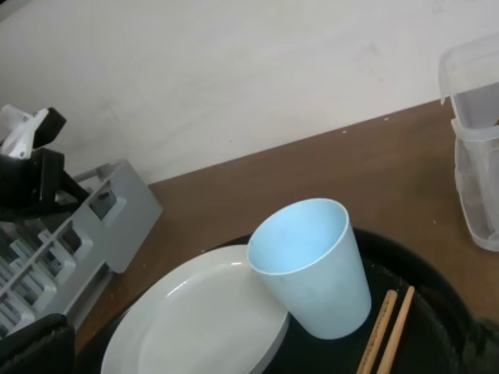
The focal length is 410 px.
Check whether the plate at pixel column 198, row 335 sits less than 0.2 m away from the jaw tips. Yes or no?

no

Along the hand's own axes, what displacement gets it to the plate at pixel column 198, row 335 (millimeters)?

left 63 mm; down 207 mm; forward 211 mm

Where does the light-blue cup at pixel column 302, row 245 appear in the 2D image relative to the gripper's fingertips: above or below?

above

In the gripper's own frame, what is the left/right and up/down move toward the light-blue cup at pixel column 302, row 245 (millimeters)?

right 27 mm; down 107 mm

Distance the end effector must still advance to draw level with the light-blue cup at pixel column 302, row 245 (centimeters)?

about 20.5 cm

